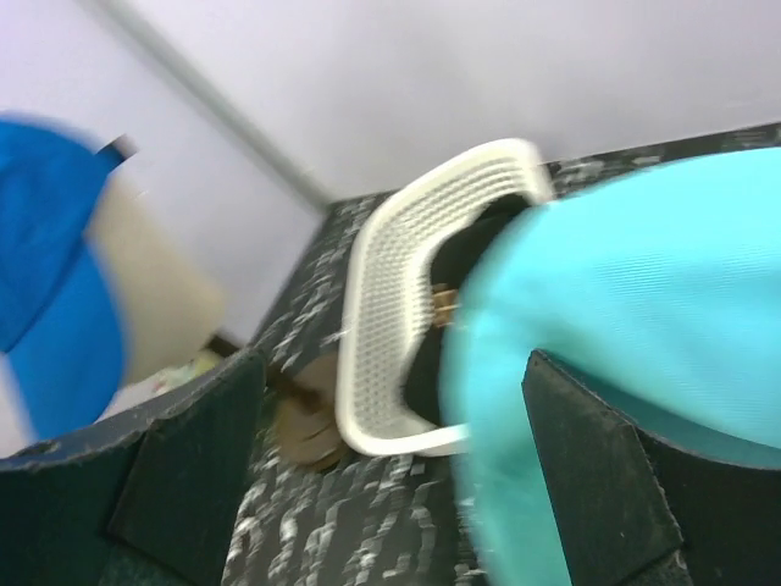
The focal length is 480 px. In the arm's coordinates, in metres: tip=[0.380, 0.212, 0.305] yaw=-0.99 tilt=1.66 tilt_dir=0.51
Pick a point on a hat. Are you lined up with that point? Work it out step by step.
Hat: at (61, 332)
Spot straight below the gripper: (657, 582)
Gap right in the picture ~ -0.262 m
Gap up in the picture ~ 0.130 m
Picture right, in the arm's axes = (cos(yaw), sin(yaw)) = (cos(-0.99), sin(-0.99)) = (0.549, -0.836)
Picture up, in the arm's axes = (-sin(yaw), cos(yaw)) = (0.836, 0.549)
Move = gap right * picture right + gap up * picture up = -0.262 * (0.549, -0.836) + 0.130 * (0.836, 0.549) = (-0.035, 0.290) m
Target = tip + move = (0.380, 0.212) + (-0.035, 0.290) = (0.345, 0.502) m
Length of the move = sqrt((-0.035)**2 + 0.290**2) = 0.292 m
Lined up (within 0.02 m)? 0.292 >= 0.02, so no
